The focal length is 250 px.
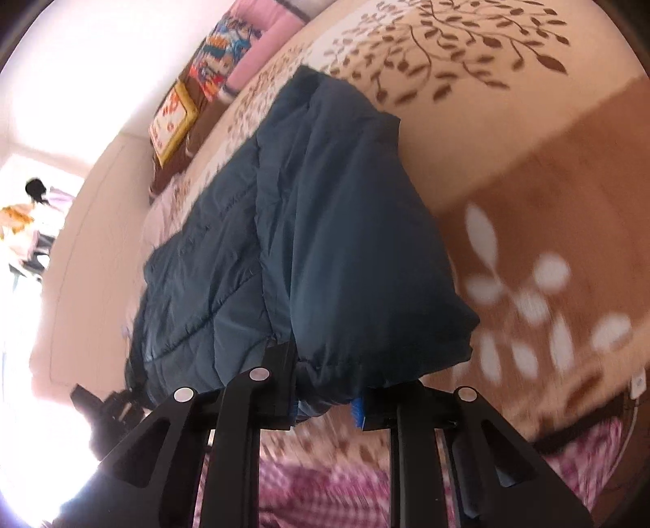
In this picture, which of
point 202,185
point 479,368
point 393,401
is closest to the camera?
point 393,401

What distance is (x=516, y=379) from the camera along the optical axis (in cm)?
10.1

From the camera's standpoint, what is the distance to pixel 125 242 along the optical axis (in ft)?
3.19

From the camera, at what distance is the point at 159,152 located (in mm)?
973

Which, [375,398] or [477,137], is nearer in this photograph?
[375,398]

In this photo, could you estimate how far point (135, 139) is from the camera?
1.20 m

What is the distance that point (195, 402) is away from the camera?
6.4 cm

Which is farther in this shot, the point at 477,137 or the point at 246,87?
the point at 246,87

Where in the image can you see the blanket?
(548, 182)

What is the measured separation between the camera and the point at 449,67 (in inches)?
6.76

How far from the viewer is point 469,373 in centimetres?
12.2

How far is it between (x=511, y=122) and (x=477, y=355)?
0.17 metres

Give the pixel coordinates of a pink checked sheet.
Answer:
[325, 487]

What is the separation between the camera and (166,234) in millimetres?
854

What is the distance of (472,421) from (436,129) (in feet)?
0.70

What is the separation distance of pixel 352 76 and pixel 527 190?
11.27 inches

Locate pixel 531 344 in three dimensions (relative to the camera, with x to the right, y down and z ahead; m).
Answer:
(0.120, 0.045, 0.101)

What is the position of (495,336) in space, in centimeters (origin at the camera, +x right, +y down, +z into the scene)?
(10.2, 4.2, 11.9)

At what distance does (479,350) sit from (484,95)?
8.07 inches
